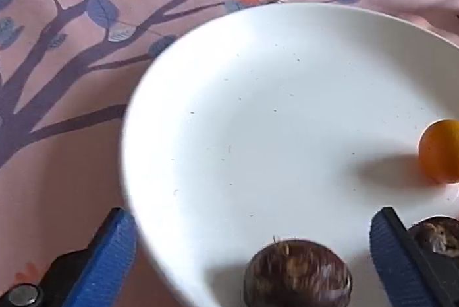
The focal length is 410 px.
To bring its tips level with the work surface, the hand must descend 5.9 cm.
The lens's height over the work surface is 17.7 cm.
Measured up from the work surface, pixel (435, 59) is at 1.9 cm.
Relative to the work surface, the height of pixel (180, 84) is 1.9 cm.
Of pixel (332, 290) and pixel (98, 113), pixel (98, 113) is lower.
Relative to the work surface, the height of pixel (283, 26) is 2.0 cm.
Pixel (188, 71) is 2.0 cm above the work surface.
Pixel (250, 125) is 0.0 cm above the work surface.
